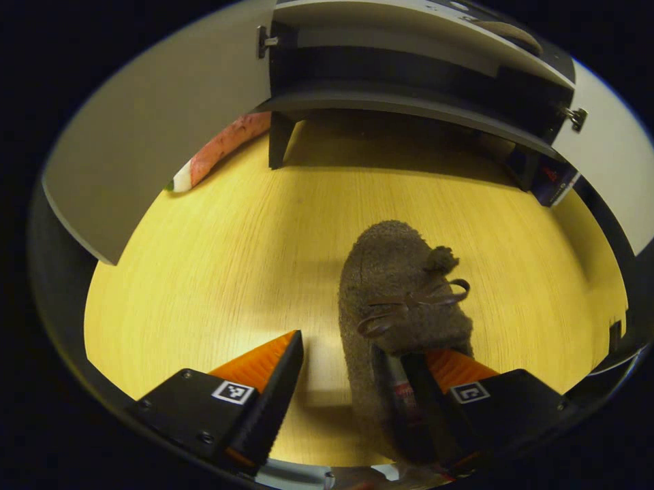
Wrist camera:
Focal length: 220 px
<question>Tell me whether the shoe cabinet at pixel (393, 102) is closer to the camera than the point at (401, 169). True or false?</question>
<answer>True</answer>
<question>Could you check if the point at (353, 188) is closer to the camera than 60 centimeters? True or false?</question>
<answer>True</answer>
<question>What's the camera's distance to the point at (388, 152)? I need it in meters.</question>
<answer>About 0.343 meters</answer>
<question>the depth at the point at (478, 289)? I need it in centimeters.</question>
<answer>About 19.3 centimeters</answer>
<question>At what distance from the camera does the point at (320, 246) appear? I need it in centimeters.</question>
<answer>About 23.5 centimeters</answer>
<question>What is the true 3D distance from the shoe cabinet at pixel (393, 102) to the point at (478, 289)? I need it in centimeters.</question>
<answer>About 27.7 centimeters</answer>
